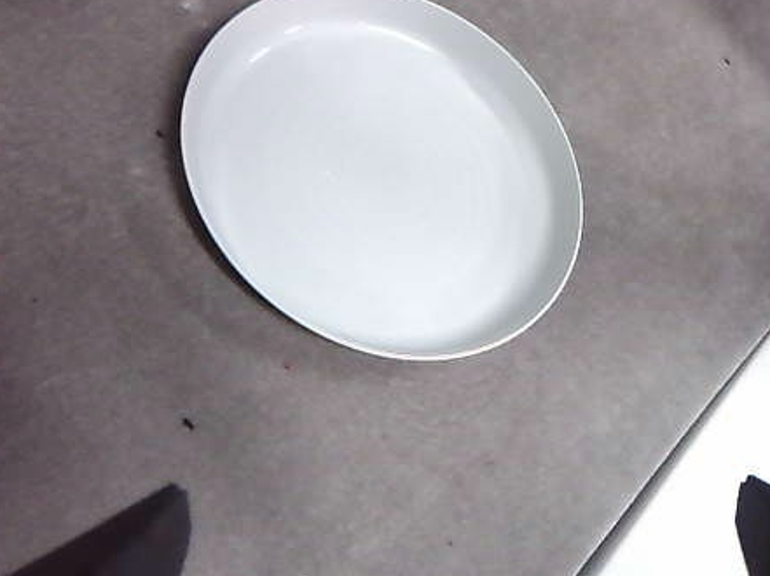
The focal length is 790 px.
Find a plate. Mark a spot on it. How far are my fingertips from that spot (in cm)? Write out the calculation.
Where the fingertips would meet: pixel (471, 502), depth ≈ 12.3 cm
Plate: pixel (379, 166), depth ≈ 36.4 cm
Forward = object depth - fingertip depth = 36.4 - 12.3 = 24.1 cm
Right of the fingertips ≈ -4.0 cm
Down from the fingertips ≈ -9.6 cm
Total distance = sqrt(forward^2 + right^2 + down^2) = sqrt(24.1^2 + (-4.0)^2 + (-9.6)^2) = 26.2 cm
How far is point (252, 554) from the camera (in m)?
0.29
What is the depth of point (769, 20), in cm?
53.7
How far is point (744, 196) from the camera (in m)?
0.47
